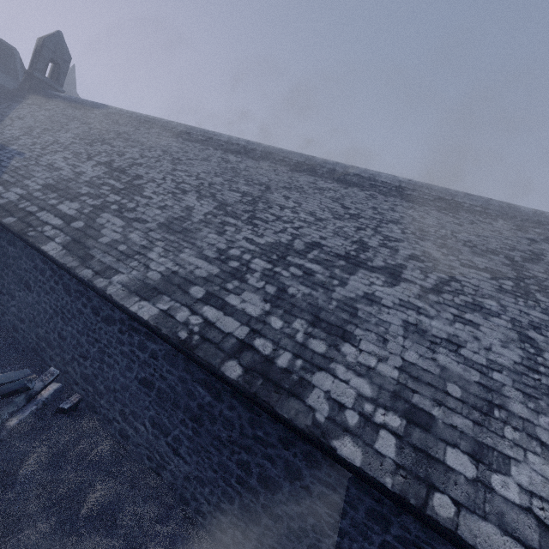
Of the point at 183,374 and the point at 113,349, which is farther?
the point at 113,349

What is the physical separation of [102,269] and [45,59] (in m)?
22.6

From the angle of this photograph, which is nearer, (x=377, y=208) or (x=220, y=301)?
(x=220, y=301)

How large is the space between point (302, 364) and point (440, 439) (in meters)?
2.14

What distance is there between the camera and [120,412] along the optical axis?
18.1 ft

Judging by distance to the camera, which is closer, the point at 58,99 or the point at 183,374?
the point at 183,374

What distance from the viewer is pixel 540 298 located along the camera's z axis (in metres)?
5.74

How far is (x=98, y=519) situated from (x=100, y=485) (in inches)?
21.4

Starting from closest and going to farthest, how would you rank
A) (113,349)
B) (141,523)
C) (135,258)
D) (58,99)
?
1. (141,523)
2. (113,349)
3. (135,258)
4. (58,99)

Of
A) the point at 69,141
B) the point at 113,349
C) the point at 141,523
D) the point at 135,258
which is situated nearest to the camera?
the point at 141,523

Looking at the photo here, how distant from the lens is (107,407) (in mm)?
5680

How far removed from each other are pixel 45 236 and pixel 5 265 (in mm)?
1867

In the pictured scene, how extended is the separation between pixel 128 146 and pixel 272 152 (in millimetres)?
6318

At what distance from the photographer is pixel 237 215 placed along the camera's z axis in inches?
319

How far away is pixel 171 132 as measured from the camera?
539 inches

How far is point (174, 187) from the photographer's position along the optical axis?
932 cm

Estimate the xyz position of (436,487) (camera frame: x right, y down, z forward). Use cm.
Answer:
(201, 265, 341)

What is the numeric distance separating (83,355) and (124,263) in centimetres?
220

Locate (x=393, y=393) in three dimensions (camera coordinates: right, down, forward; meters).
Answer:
(1.84, 1.84, 4.25)

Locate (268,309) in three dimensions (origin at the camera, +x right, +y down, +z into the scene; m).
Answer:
(-0.11, 0.69, 5.41)

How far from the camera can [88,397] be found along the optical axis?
19.5 feet

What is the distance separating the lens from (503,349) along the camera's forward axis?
15.7ft

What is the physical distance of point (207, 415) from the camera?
15.5ft
